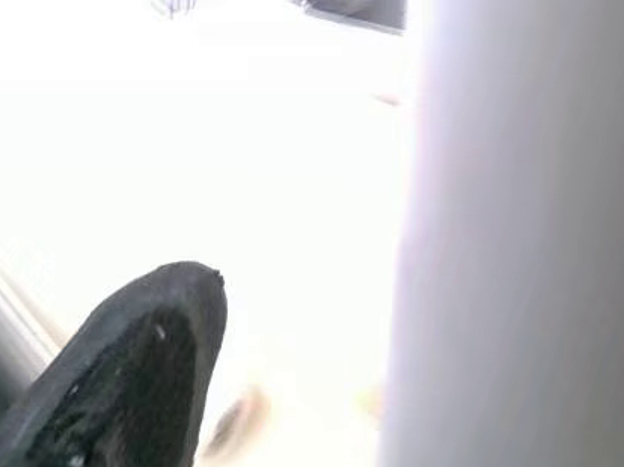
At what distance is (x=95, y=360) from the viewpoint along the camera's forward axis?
0.07 metres

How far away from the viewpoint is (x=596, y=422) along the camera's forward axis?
73 millimetres

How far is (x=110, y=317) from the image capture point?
75 millimetres

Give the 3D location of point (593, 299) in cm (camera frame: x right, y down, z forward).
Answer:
(3.5, 0.8, 7.4)

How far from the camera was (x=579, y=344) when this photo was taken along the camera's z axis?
75 mm

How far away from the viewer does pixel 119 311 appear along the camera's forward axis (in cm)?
7.5

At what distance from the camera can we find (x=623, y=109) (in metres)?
0.10

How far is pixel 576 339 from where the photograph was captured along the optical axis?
7.5 cm

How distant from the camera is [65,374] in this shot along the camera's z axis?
0.215 feet

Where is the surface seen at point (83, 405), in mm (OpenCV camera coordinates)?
(-22, 17, 62)

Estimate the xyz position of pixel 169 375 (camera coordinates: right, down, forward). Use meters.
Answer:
(-0.017, 0.017, 0.076)

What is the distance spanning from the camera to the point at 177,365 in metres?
0.08
